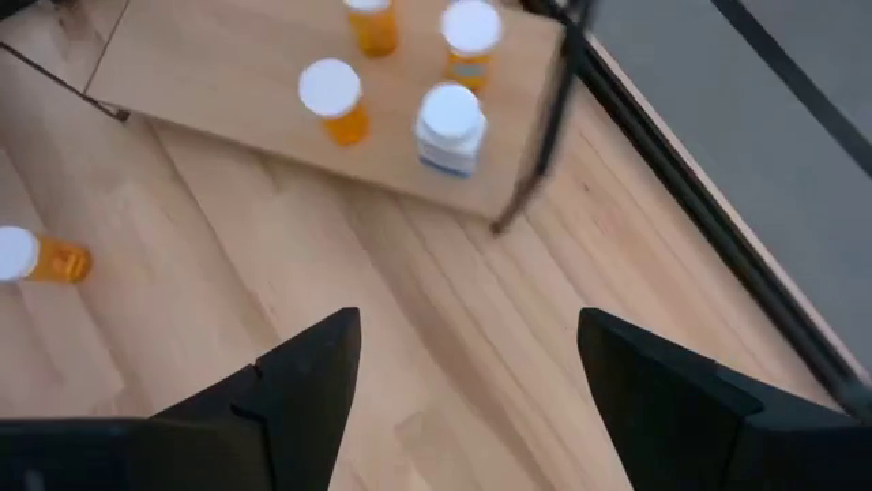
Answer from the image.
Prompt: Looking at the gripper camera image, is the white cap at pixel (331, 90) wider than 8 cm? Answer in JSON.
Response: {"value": false}

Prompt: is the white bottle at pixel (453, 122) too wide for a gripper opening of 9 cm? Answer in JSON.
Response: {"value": false}

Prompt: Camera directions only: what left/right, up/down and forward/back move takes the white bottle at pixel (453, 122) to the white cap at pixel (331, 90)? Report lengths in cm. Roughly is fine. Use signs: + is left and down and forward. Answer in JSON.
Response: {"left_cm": 9, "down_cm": -3, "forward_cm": 2}

